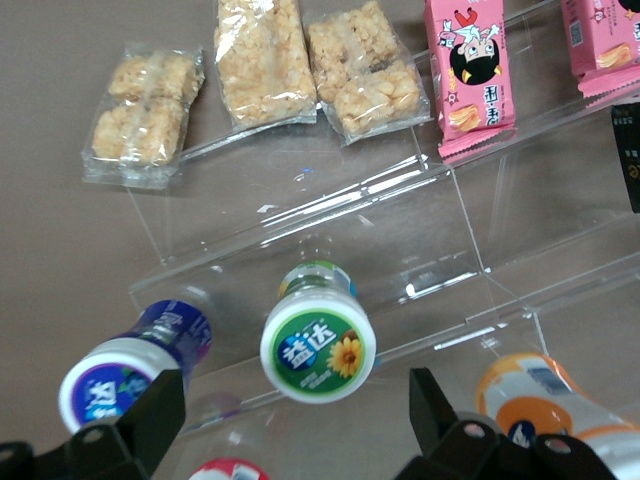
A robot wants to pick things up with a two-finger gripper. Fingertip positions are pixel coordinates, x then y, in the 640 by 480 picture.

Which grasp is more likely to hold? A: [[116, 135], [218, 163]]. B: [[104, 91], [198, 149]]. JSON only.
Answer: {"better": "B", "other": "finger_hits_object"}

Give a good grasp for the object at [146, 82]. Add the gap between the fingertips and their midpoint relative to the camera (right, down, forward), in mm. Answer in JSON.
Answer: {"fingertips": [[92, 103], [202, 128]], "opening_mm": 90, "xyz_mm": [-142, -101, 309]}

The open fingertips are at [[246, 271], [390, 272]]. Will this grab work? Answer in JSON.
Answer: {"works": false, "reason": "slips"}

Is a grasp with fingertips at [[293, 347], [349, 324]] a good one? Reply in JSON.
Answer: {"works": false, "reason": "too_narrow"}

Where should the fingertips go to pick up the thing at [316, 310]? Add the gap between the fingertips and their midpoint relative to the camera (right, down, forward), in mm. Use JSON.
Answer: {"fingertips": [[248, 327], [388, 328]], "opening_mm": 77, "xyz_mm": [-3, 48, 212]}

